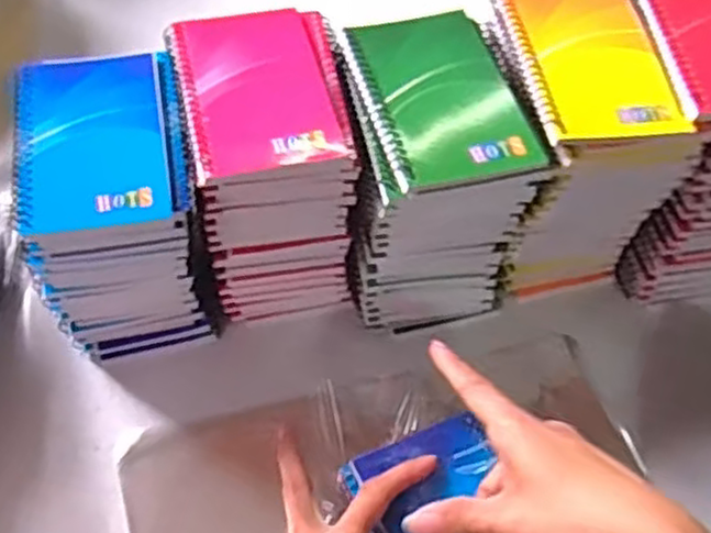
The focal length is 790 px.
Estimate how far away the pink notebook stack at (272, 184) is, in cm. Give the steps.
Opposite edges: (245, 13), (304, 312)
Physical span ≈ 20.4 cm
Apparent span = √((304 - 245)² + (312 - 13)²) = 305 px
Distance from the camera = focal length × physical span / apparent span = 790 × 20.4 / 305 = 52.8 cm
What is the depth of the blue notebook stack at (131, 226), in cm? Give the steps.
Opposite edges: (80, 58), (137, 354)
Physical span ≈ 19.7 cm
Apparent span = √((137 - 80)² + (354 - 58)²) = 301 px
Distance from the camera = focal length × physical span / apparent span = 790 × 19.7 / 301 = 51.7 cm
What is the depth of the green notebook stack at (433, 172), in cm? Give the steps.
Opposite edges: (439, 13), (455, 321)
Physical span ≈ 20.4 cm
Apparent span = √((455 - 439)² + (321 - 13)²) = 308 px
Distance from the camera = focal length × physical span / apparent span = 790 × 20.4 / 308 = 52.3 cm
